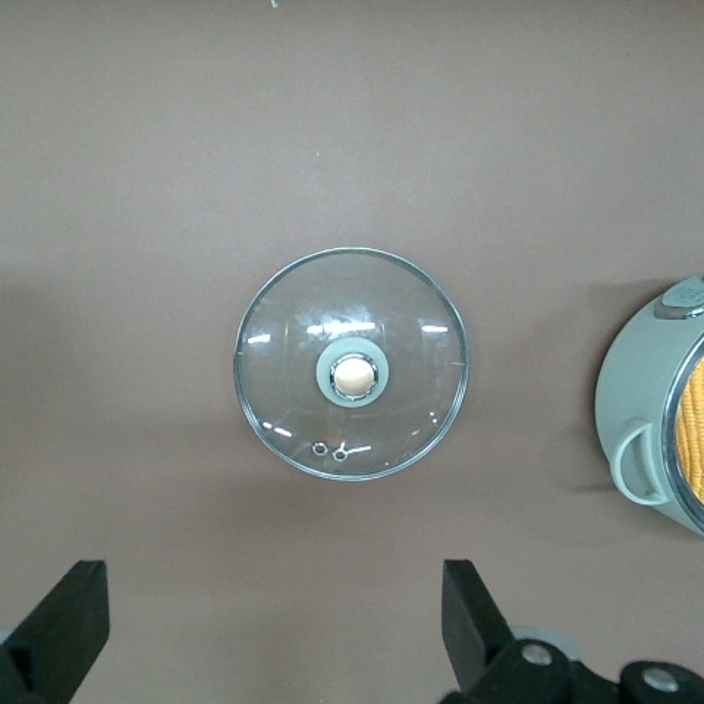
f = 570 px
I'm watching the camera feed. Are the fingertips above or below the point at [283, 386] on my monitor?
Below
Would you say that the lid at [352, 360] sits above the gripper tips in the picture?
Yes
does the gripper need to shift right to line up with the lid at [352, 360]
Yes
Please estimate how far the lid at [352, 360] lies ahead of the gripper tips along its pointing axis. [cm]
Approx. 37.0 cm
